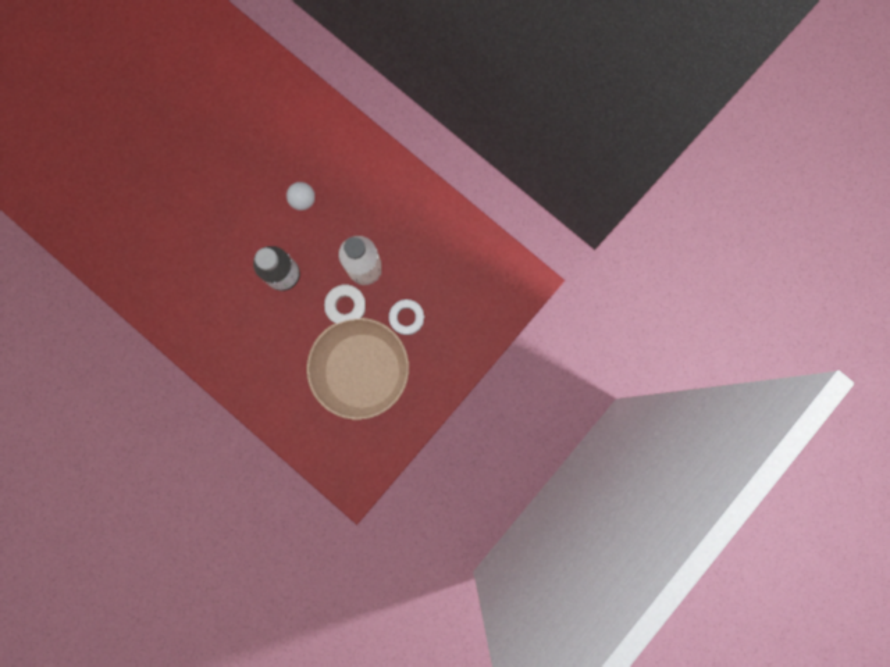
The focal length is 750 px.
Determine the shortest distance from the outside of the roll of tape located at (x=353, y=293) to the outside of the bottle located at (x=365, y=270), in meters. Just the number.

0.011

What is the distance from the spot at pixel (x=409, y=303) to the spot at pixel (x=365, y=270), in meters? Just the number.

0.110

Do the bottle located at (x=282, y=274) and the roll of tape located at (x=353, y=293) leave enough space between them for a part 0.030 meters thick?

Yes

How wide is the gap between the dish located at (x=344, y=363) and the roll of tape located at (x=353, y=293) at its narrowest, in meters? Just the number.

0.009

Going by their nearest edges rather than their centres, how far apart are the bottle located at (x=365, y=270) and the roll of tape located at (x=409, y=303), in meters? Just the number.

0.052

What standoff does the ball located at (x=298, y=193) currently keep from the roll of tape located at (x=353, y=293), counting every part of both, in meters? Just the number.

0.136

